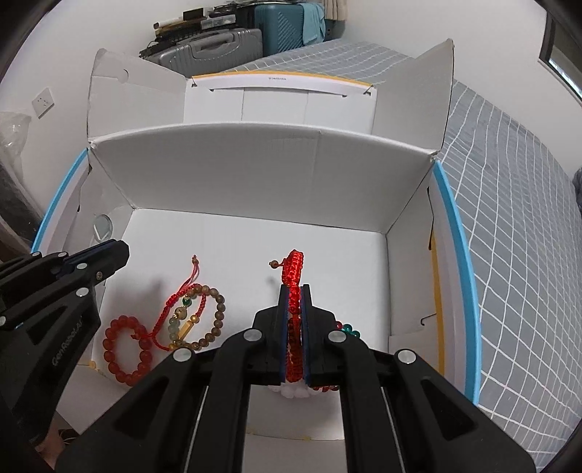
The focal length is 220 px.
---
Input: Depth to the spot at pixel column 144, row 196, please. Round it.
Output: 22 cm
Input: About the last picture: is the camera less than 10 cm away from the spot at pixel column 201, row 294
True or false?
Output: false
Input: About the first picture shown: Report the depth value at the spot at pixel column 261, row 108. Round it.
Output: 33 cm
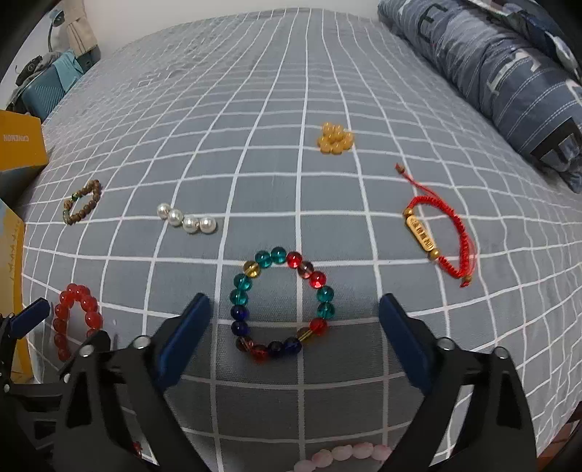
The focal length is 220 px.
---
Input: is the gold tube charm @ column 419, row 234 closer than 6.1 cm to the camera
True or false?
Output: false
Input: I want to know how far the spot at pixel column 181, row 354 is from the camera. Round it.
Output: 7 cm
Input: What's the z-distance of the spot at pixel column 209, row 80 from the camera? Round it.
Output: 29 cm
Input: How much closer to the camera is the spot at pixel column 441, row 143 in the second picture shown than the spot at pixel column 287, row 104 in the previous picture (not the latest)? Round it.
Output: 12 cm
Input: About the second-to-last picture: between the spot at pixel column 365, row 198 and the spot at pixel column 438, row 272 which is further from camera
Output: the spot at pixel column 365, row 198
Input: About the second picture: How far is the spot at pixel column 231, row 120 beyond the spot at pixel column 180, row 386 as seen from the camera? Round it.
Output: 12 cm
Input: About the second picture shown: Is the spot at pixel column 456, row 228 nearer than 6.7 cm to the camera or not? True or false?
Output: false
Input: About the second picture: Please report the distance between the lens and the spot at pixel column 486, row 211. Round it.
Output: 16 cm
